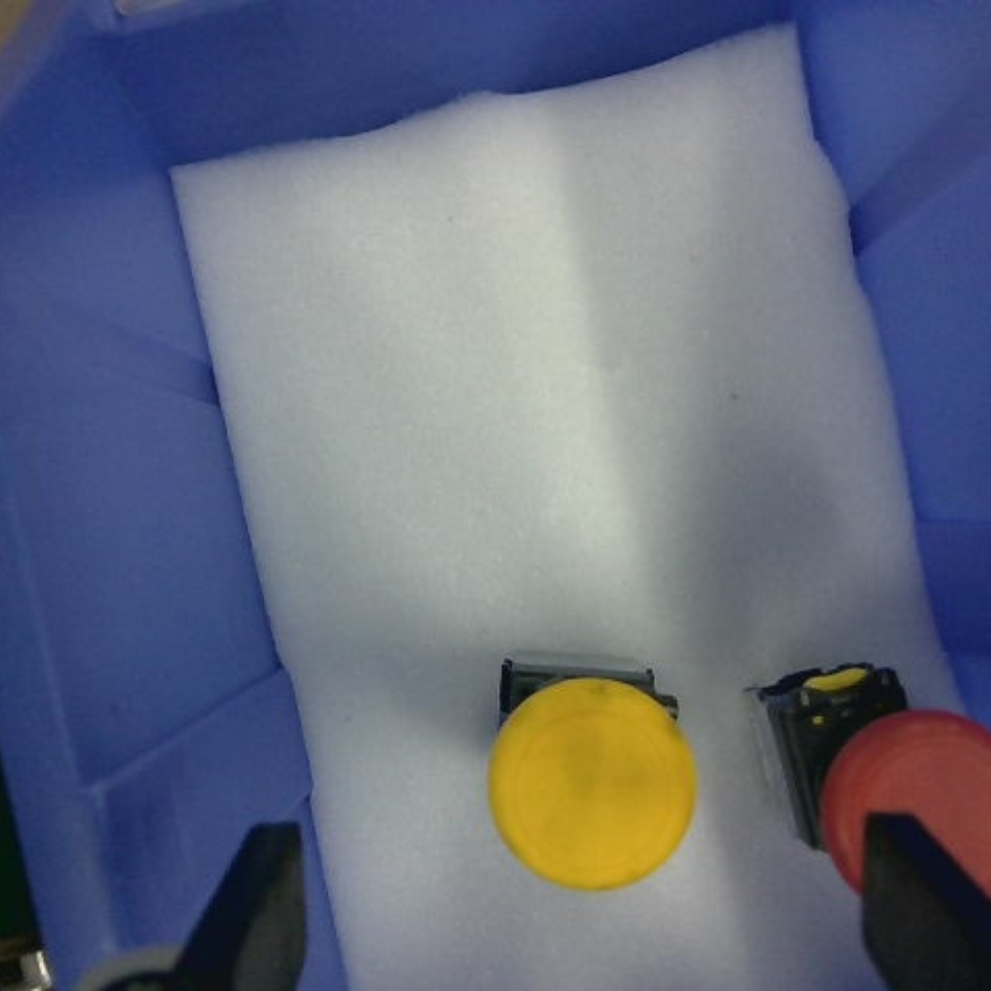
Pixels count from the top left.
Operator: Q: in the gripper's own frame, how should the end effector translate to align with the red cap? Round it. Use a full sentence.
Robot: Depth aside, aligning with the red cap needs a move of 0.07 meters right and 0.01 meters up.
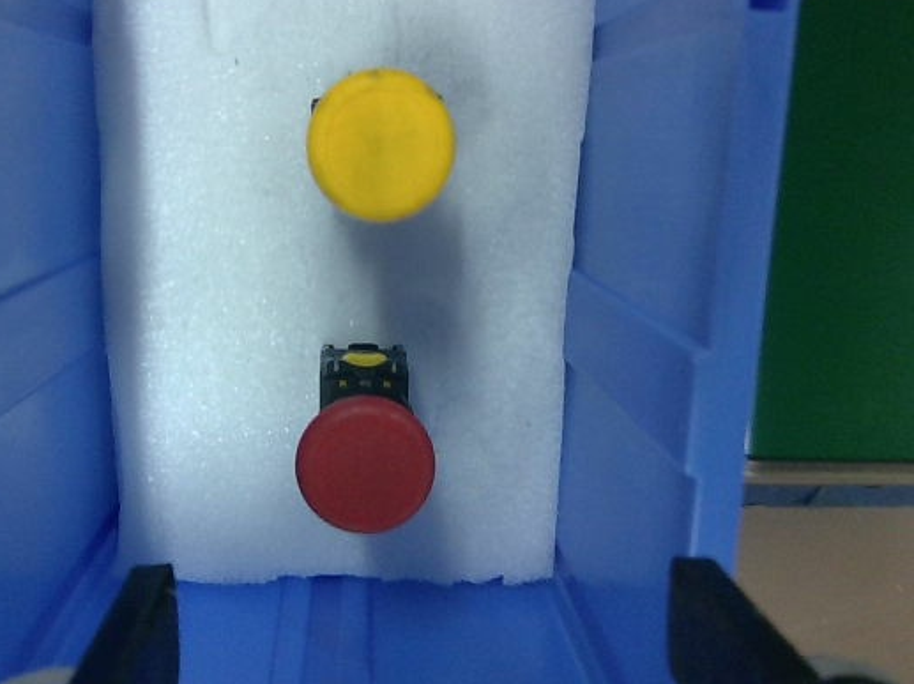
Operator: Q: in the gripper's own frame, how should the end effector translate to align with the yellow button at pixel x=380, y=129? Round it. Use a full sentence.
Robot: Depth aside, aligning with the yellow button at pixel x=380, y=129 needs a move of 0.01 meters left and 0.09 meters up.
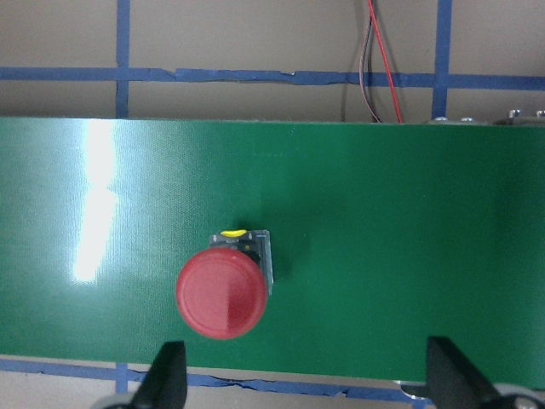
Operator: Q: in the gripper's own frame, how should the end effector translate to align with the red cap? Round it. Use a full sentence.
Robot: Depth aside, aligning with the red cap needs a move of 0.03 meters left and 0.02 meters up.
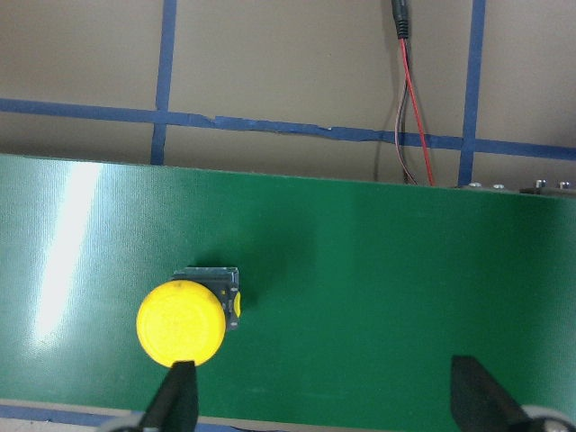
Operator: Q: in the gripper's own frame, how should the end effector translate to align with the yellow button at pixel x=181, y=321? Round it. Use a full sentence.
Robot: Depth aside, aligning with the yellow button at pixel x=181, y=321 needs a move of 0.06 meters left and 0.01 meters up.
